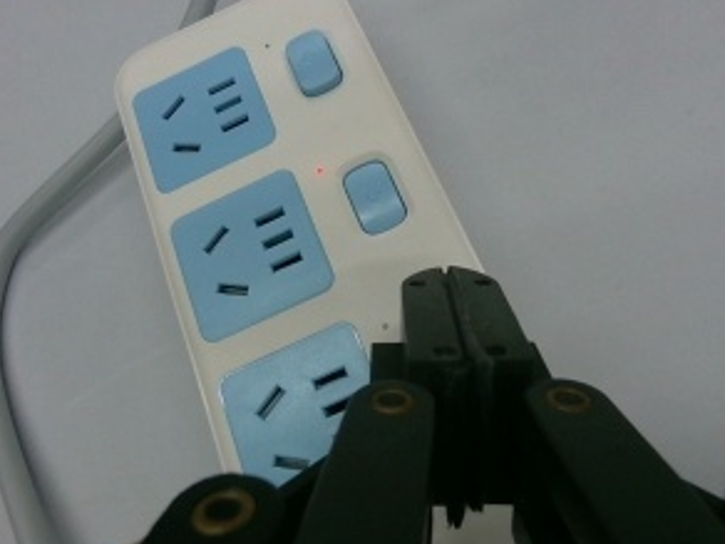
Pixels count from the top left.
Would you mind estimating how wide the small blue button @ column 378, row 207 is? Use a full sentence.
From the image, the width of the small blue button @ column 378, row 207 is estimated at 1.1 cm.

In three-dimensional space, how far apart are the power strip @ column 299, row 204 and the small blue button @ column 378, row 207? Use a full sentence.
The vector from the power strip @ column 299, row 204 to the small blue button @ column 378, row 207 has a length of 2.0 cm.

